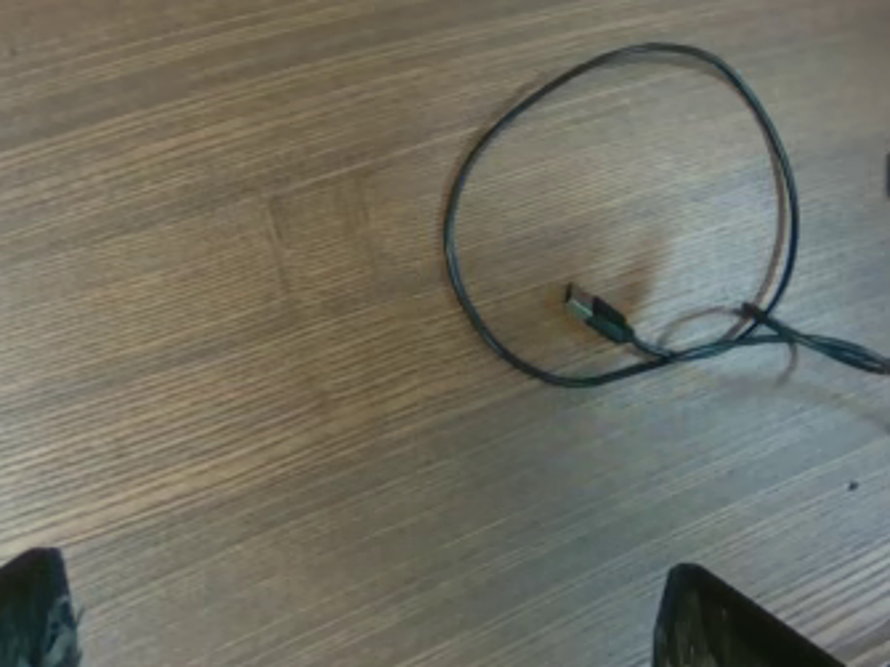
Q1. Check whether the small plug at pixel (583, 304) lies right of the TCP.
A1. yes

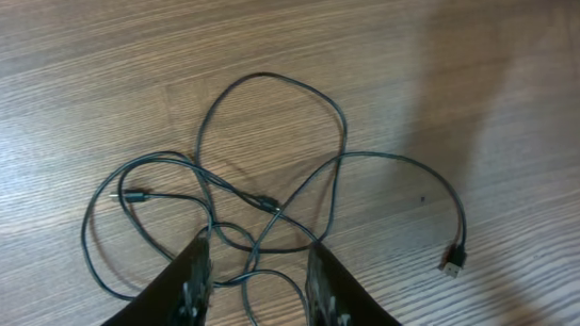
Q2. Check whether the small plug at pixel (455, 262) lies right of the TCP.
A2. yes

